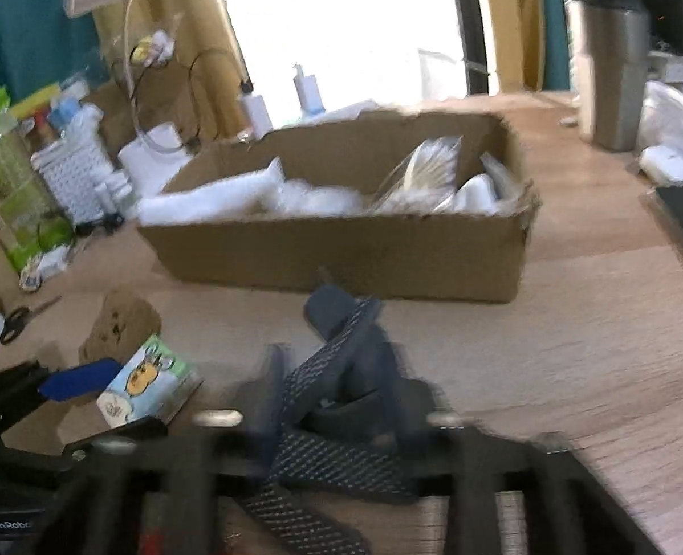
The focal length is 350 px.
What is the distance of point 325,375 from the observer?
14.0 cm

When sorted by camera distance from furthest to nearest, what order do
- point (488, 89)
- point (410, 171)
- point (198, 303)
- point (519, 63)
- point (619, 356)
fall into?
point (488, 89) → point (519, 63) → point (198, 303) → point (410, 171) → point (619, 356)

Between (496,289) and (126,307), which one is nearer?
(496,289)

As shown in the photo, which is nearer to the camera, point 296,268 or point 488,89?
point 296,268

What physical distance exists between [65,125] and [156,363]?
1.282ft

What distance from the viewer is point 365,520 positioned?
4.97 inches

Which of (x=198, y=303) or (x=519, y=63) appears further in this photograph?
(x=519, y=63)

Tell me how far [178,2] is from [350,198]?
526 mm

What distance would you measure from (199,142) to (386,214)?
0.461 metres

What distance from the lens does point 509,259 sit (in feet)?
0.522

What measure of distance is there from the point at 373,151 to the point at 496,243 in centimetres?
14.8

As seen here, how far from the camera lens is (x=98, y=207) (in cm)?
40.8

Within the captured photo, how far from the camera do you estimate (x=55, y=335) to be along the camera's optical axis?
0.261 meters

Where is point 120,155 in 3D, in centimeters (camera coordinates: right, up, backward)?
(-30.2, 16.3, -38.9)

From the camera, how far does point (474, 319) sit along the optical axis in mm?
188

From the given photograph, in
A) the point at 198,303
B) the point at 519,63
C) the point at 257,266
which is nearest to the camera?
the point at 257,266

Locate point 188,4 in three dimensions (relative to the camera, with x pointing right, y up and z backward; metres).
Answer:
(-0.256, 0.457, -0.417)

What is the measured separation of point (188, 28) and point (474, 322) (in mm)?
615

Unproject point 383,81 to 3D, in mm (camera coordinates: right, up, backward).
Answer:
(224, 998, -1591)

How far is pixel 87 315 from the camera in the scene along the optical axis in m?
0.272

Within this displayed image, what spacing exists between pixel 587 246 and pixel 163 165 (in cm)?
49.4

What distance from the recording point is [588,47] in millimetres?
213

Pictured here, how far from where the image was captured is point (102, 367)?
0.182 metres
